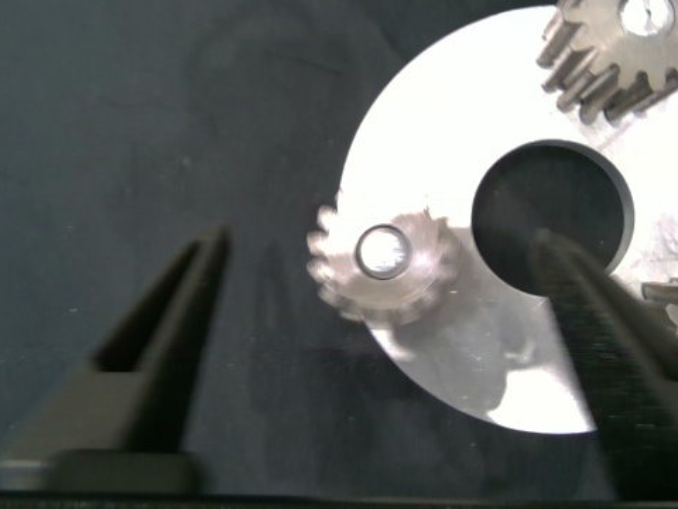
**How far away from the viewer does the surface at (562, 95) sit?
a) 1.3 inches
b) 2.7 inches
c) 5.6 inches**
c

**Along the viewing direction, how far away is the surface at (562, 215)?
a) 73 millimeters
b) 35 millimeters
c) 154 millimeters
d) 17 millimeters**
c

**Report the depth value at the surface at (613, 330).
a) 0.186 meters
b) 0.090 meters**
b

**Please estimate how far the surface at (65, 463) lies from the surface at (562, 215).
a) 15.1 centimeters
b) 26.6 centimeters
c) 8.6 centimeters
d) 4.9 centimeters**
a

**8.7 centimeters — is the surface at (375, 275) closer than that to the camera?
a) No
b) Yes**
a

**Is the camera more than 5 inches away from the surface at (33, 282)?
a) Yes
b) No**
a

